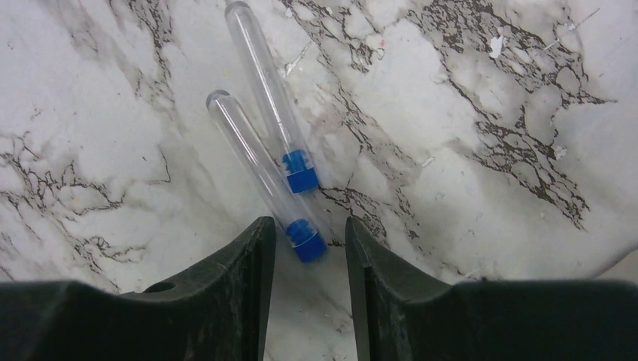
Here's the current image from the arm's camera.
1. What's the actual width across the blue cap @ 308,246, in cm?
~1.3cm
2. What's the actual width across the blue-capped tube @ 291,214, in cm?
~1.2cm
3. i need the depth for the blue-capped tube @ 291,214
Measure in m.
~0.152m
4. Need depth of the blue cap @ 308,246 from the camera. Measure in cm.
~15.0cm
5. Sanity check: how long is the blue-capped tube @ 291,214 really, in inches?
~3.5in
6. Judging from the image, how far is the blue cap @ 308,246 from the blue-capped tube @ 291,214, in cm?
~1.7cm
